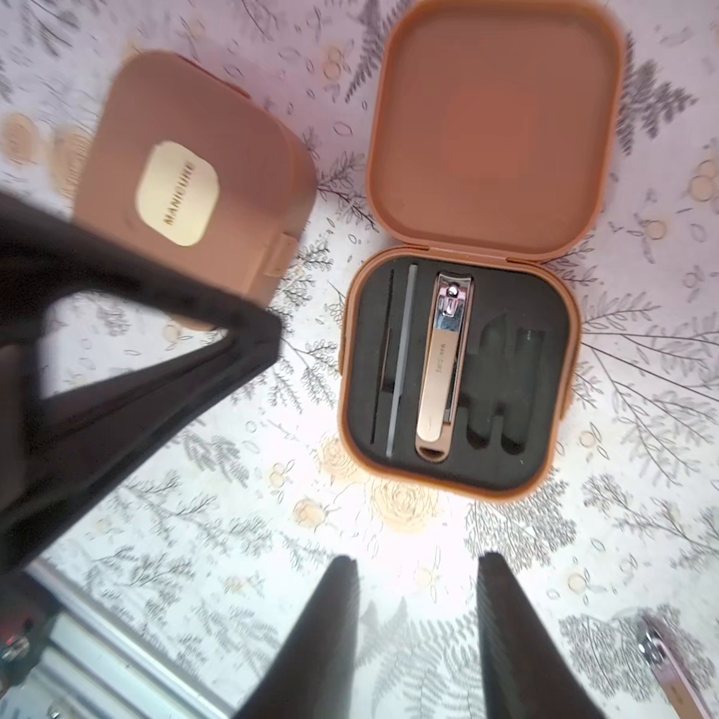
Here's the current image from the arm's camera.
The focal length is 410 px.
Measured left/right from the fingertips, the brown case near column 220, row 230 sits 3.8 in left.
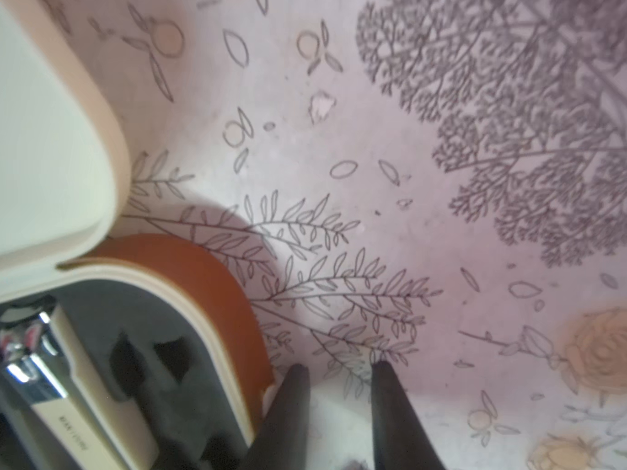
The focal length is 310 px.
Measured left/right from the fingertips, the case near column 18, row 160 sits 3.2 in left.
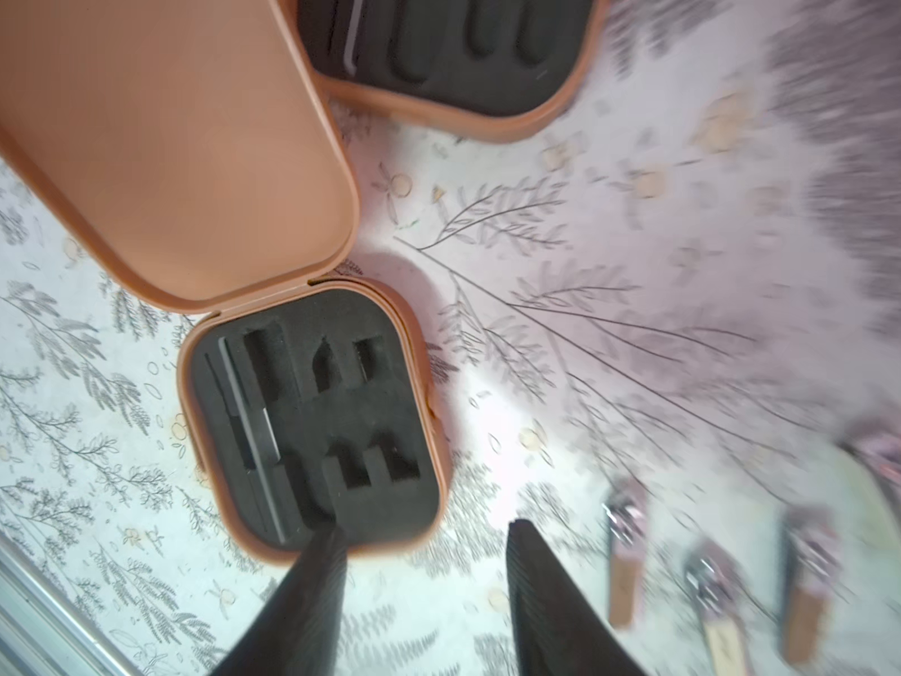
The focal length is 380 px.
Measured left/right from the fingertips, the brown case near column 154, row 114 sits 3.1 in left.
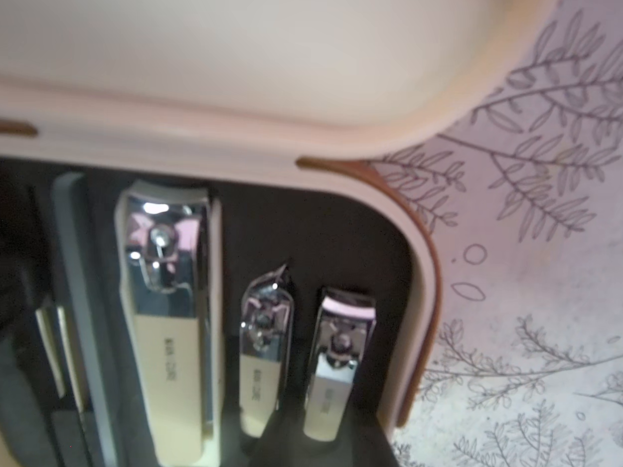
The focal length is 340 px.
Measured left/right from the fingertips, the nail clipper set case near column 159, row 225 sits 1.2 in left.
